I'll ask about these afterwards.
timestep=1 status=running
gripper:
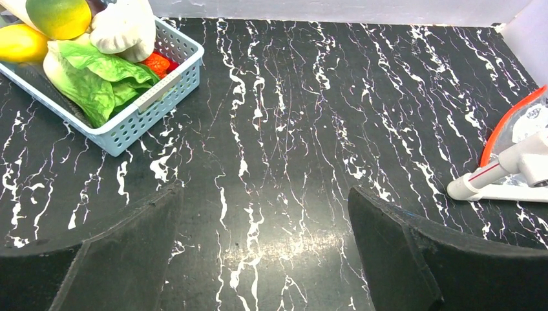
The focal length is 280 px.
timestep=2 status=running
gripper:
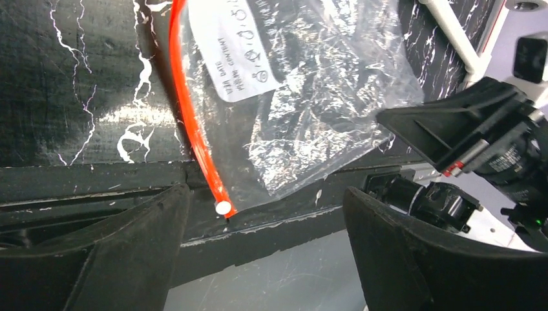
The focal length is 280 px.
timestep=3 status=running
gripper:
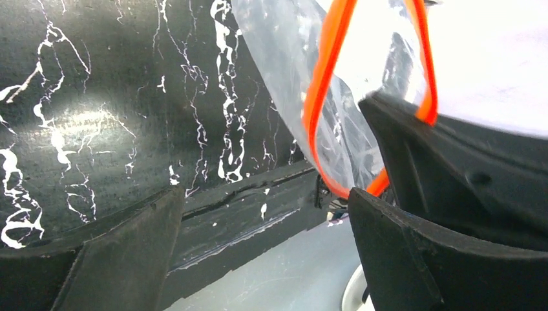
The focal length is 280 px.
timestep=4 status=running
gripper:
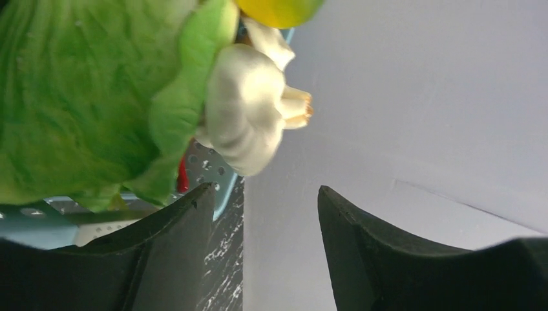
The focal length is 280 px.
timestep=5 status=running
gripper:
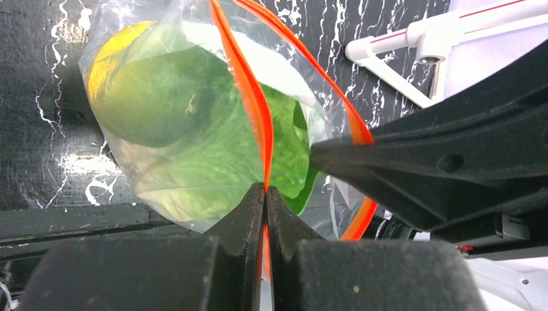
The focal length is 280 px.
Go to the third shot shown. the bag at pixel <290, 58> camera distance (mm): 362
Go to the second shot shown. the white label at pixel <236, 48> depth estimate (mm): 236
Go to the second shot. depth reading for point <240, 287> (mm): 394
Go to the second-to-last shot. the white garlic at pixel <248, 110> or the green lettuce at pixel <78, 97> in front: green lettuce
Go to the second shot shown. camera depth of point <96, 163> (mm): 224
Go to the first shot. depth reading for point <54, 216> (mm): 365
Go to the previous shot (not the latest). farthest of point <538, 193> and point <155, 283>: point <538, 193>
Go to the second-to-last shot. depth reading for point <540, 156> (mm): 290
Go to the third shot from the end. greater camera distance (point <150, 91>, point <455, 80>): point <455, 80>
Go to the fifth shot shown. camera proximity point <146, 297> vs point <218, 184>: point <146, 297>
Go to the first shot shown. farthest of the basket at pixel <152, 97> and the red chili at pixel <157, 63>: red chili
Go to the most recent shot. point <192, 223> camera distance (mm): 193
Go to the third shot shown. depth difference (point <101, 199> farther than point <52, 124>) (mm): 44
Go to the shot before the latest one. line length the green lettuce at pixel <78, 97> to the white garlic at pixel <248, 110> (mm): 87
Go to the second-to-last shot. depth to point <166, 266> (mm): 82
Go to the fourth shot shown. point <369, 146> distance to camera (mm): 372
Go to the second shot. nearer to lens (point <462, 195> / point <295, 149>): point <295, 149>
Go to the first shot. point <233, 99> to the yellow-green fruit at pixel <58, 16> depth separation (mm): 130
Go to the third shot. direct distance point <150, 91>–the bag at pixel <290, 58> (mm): 183
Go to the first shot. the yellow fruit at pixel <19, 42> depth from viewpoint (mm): 414
